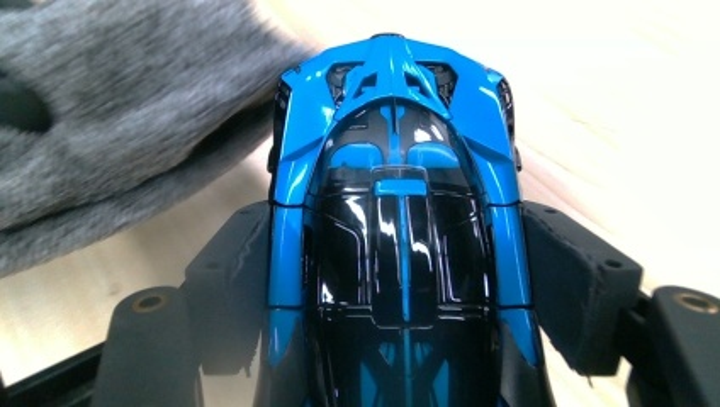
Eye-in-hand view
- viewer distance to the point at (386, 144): 8.5 centimeters.
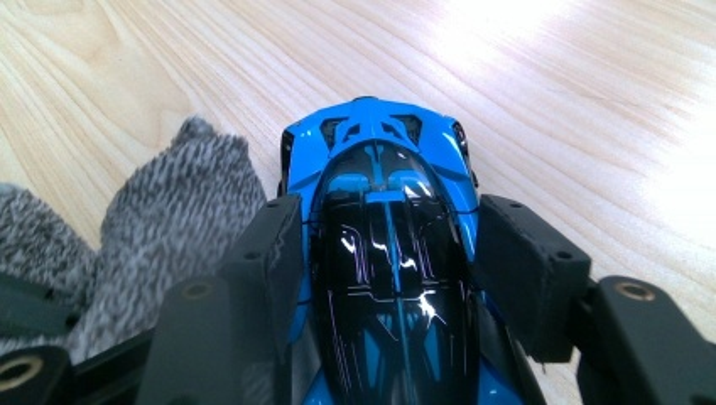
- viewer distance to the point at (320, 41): 20.0 centimeters.
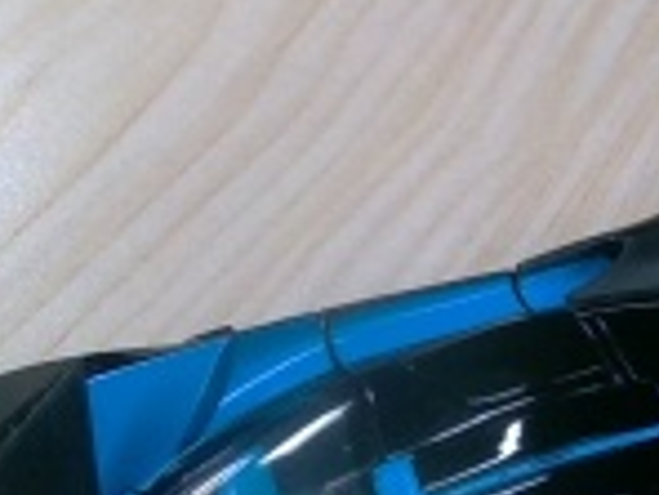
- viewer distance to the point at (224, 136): 16.9 centimeters.
